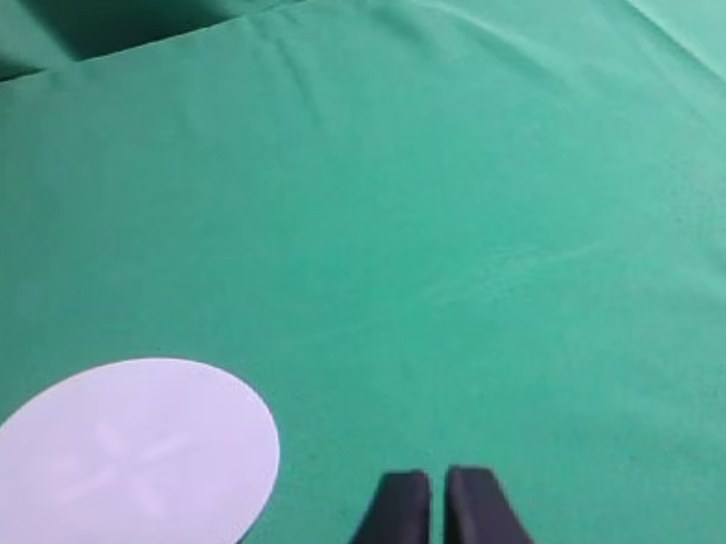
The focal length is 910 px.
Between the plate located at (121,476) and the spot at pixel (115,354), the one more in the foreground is the plate located at (121,476).
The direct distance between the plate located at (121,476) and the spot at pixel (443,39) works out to 0.376 m.
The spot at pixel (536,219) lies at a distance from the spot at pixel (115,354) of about 0.212 m.
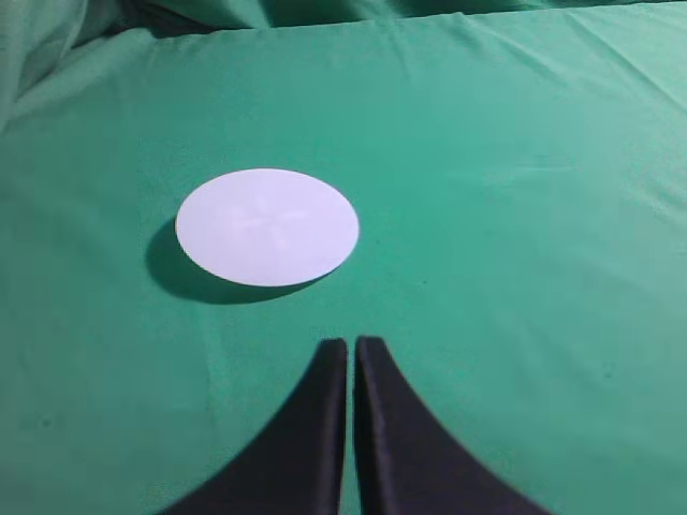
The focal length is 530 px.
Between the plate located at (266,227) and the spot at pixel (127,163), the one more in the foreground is the plate located at (266,227).
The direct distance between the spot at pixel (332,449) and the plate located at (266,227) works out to 0.277 m.
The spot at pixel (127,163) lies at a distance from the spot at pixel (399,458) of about 0.406 m.
